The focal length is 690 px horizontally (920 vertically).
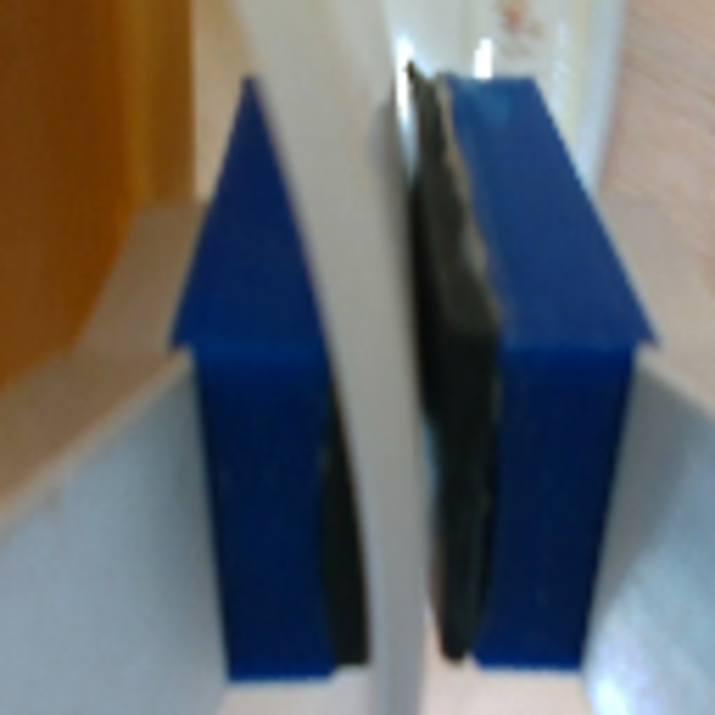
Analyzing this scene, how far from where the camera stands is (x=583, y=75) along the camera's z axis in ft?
0.656

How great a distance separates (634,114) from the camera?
0.672 ft

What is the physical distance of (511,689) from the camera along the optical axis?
0.293 meters

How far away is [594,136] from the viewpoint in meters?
0.206

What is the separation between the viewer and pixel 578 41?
0.197 metres

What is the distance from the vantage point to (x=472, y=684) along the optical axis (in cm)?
29.4

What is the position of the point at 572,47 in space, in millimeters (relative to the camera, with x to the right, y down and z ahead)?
(61, -66, 198)

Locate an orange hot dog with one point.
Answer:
(86,170)

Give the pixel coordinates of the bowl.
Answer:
(354,226)

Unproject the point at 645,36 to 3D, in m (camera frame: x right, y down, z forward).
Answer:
(0.081, -0.068, 0.197)

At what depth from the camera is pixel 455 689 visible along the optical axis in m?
0.296

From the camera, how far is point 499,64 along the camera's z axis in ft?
0.661
